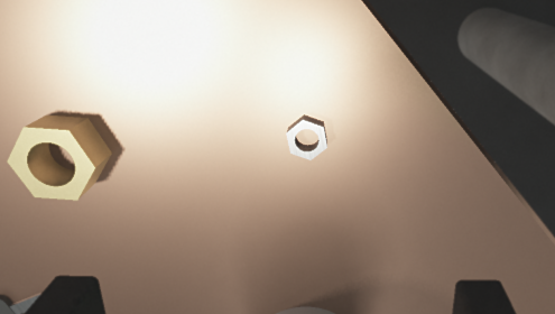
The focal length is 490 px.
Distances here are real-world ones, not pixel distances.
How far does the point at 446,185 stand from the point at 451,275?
0.050 metres

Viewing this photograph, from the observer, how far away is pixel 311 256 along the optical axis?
24.0cm

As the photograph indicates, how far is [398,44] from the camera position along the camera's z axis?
0.198m

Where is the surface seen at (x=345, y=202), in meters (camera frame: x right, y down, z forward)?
(0.032, 0.021, 0.227)

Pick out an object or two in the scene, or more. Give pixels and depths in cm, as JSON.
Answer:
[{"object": "nut", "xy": [301, 147], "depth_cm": 21.3}]

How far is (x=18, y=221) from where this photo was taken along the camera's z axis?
25.0 cm

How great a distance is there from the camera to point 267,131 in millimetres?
218

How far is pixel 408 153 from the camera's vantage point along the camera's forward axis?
8.44 inches

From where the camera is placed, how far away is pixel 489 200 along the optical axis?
0.718ft

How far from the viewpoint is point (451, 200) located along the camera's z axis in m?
0.221

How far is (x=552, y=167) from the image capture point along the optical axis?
32.94 inches

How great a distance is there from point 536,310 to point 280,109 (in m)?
0.165

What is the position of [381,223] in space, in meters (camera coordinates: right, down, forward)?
(0.050, 0.032, 0.229)
